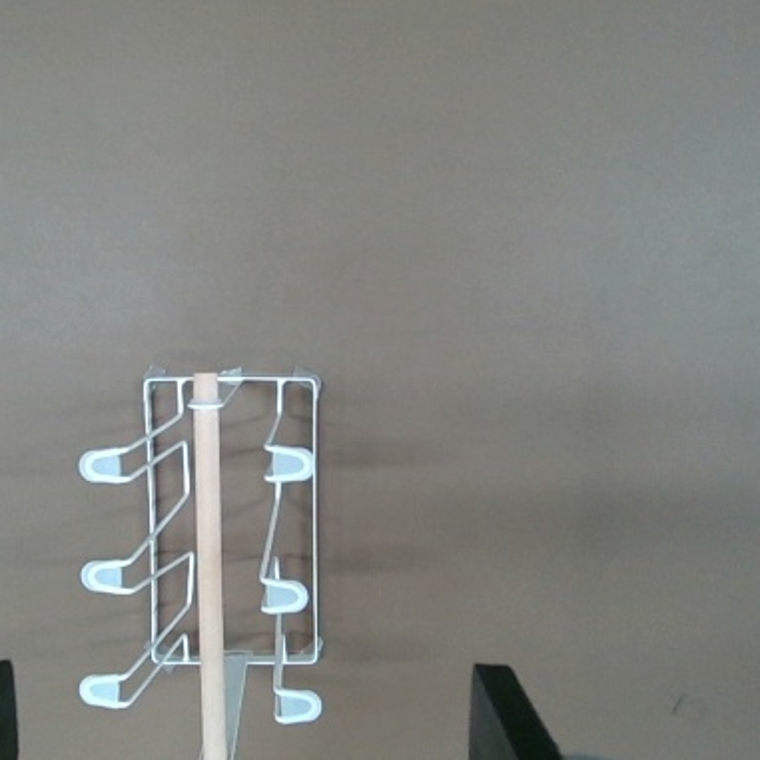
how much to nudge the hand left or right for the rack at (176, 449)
Left 7.9 cm.
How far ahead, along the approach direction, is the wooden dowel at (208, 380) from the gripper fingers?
26.5 cm.
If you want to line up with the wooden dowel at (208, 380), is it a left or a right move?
Left.
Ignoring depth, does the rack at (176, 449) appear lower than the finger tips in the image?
No.
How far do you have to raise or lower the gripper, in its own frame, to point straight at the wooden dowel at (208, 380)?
Up 6.0 cm.
